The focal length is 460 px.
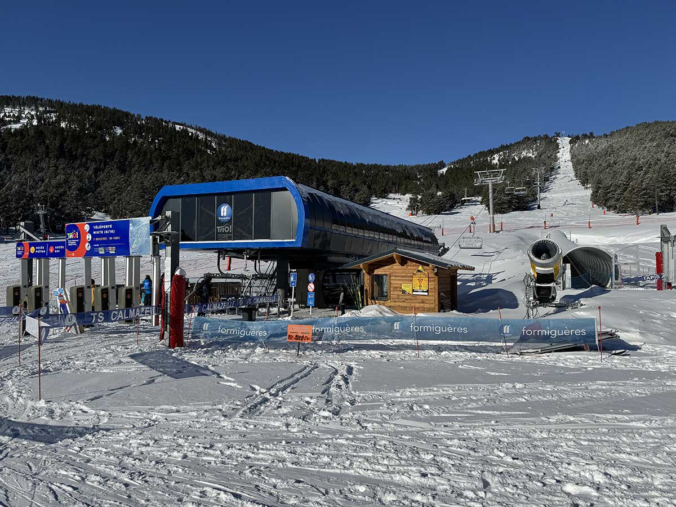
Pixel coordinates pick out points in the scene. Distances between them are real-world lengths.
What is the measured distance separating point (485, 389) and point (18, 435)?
24.2ft

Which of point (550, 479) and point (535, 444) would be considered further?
point (535, 444)

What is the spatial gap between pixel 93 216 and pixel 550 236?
71254 mm

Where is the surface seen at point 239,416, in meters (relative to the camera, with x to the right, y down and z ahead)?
(-1.48, 2.44, 6.88)

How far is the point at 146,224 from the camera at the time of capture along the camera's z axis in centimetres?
1623

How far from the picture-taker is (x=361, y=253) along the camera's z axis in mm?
29078

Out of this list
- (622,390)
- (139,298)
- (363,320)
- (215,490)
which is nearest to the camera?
(215,490)

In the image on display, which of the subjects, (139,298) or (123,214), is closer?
(139,298)

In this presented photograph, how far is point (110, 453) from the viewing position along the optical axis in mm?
5430

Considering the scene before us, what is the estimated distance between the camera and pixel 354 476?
15.8ft

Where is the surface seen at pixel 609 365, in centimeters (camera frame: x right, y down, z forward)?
(641, 265, 1084)

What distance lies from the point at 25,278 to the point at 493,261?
3156cm

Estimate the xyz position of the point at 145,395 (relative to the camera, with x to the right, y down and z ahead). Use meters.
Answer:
(-3.32, 2.45, 7.93)

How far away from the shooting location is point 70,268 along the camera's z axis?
37781mm

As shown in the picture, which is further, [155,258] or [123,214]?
[123,214]

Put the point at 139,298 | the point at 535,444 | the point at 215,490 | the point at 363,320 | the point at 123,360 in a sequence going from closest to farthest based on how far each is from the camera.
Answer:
the point at 215,490
the point at 535,444
the point at 123,360
the point at 363,320
the point at 139,298

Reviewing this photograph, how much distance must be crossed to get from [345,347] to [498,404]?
20.2ft

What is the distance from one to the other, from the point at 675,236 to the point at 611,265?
3.74 m

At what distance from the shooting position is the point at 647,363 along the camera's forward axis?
438 inches

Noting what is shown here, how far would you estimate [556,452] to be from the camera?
5.48 m

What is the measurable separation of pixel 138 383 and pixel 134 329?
893 cm

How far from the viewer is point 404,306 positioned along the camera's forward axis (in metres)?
21.5

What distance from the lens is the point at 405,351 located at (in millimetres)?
12656
